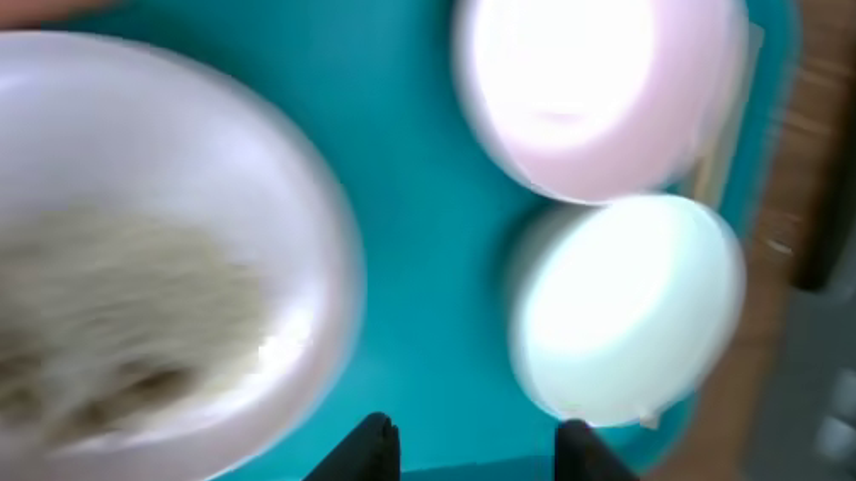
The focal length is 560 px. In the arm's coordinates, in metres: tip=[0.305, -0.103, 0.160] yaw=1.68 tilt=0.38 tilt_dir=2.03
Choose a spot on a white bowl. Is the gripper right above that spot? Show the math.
White bowl: at (80, 118)
Going straight down, the gripper lands at: (343, 207)
Gap right in the picture ≈ -0.090 m
Gap up in the picture ≈ 0.042 m
Picture right, in the arm's axes = (cos(yaw), sin(yaw)) = (cos(1.68), sin(1.68)) = (-0.109, 0.994)
Picture up, in the arm's axes = (-sin(yaw), cos(yaw)) = (-0.994, -0.109)
Move = gap right × picture right + gap up × picture up = -0.090 × (-0.109, 0.994) + 0.042 × (-0.994, -0.109) = (-0.032, -0.094) m
Goal = tip + move = (0.305, -0.103) + (-0.032, -0.094) = (0.273, -0.197) m
Length of the move = √((-0.032)² + (-0.094)²) = 0.099 m
Lined up (within 0.02 m)? 0.099 ≥ 0.02, so no
